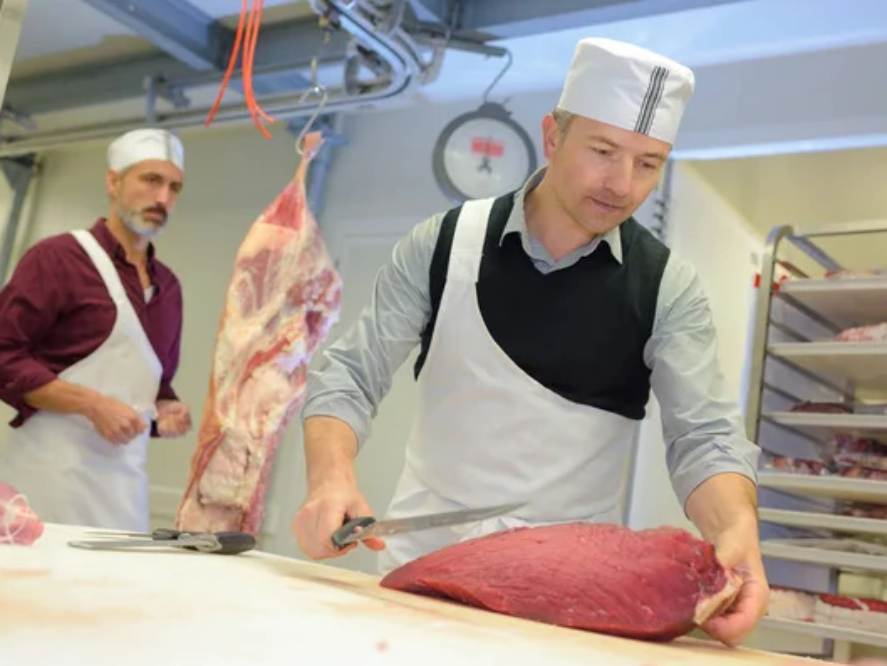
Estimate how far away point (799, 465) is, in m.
3.605
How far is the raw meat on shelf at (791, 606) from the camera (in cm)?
345.1
